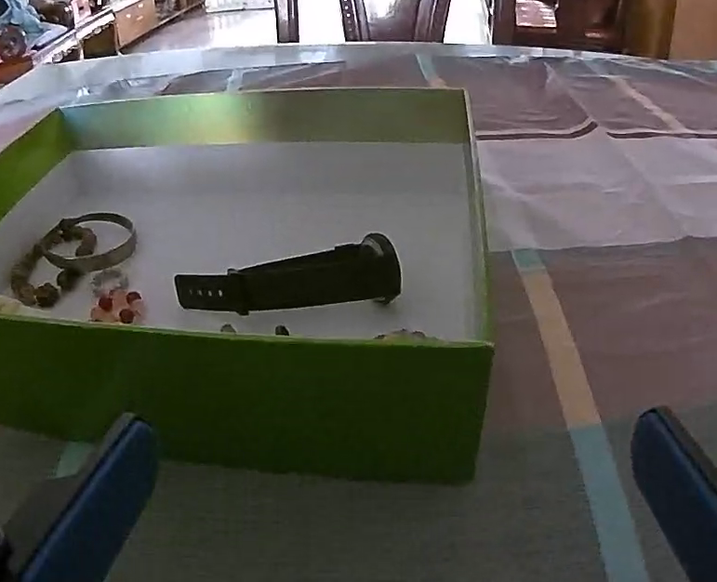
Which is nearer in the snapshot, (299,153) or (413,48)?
(299,153)

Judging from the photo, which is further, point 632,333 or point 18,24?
point 18,24

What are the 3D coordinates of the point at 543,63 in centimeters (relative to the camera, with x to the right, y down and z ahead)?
(19.6, -24.2, 55.4)

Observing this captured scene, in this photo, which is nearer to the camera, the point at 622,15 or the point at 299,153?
the point at 299,153

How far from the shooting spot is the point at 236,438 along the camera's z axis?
7.70 inches

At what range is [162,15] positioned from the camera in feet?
12.818

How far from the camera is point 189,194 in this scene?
36.9cm

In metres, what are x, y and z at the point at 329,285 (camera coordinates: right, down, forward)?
(-0.013, -0.002, 0.261)

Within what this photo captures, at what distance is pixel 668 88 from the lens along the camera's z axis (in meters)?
0.516

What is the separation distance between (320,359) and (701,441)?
0.163 m

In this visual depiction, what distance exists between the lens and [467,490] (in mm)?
200

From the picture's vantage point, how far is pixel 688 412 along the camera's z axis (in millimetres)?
214

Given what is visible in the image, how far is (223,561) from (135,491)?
0.332ft

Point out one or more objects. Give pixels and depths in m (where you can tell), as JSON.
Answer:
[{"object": "brown bead bracelet", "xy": [45, 271]}, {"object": "green box", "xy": [239, 392], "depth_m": 0.177}, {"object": "silver bangle", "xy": [97, 239]}, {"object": "black watch", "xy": [294, 277], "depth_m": 0.264}]

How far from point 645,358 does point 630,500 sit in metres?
0.079

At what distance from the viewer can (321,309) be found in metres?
0.275

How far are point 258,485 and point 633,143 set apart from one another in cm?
38.4

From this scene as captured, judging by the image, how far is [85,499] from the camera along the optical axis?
0.080m
